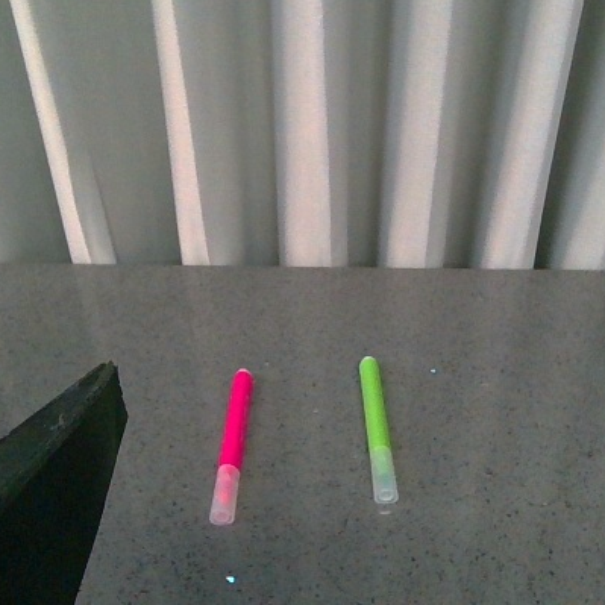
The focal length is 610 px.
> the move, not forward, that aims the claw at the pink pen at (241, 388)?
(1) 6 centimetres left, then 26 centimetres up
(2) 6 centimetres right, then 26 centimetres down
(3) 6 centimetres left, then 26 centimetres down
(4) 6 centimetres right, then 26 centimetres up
(3)
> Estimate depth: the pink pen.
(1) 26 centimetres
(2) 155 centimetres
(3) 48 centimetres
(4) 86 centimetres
(3)
